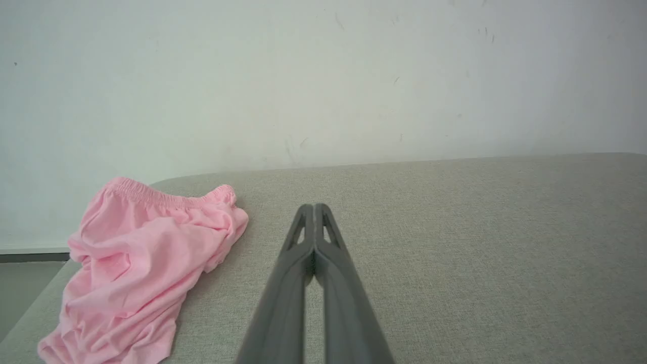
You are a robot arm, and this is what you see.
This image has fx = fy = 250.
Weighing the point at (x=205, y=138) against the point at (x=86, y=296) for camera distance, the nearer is the point at (x=86, y=296).
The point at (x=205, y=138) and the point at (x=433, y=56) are 19.8 inches apart.
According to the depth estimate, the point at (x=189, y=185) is 17.6 inches from the camera.
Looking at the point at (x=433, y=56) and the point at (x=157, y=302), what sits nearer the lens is the point at (x=157, y=302).
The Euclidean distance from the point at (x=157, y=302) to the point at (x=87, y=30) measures 19.7 inches.
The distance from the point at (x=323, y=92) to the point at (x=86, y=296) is 17.8 inches.
